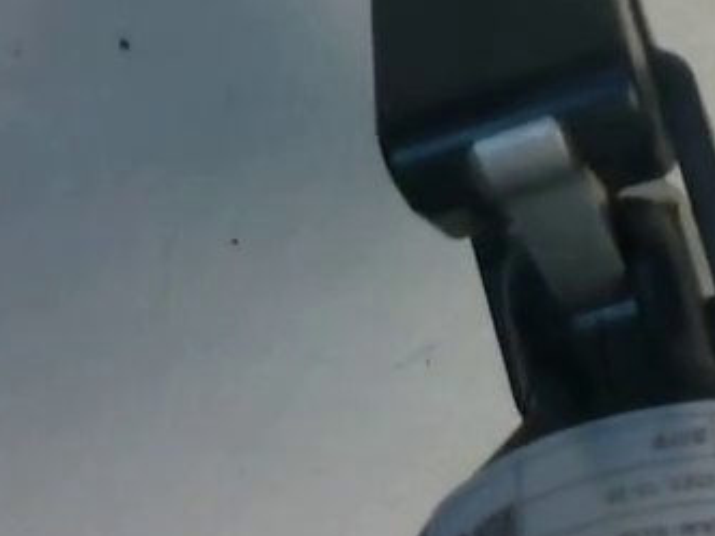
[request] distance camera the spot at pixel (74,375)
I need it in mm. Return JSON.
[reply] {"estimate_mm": 385}
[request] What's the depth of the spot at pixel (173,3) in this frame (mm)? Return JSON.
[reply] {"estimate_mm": 301}
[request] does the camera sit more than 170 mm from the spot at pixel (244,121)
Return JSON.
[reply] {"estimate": true}
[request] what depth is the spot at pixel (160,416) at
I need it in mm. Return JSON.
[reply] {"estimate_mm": 399}
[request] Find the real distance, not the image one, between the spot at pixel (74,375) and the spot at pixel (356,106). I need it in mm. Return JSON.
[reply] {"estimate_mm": 125}
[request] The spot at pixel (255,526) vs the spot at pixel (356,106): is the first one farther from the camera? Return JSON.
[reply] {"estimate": true}
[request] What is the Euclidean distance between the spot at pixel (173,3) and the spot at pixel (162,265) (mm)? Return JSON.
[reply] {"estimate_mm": 82}
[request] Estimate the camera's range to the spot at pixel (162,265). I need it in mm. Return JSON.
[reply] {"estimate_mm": 357}
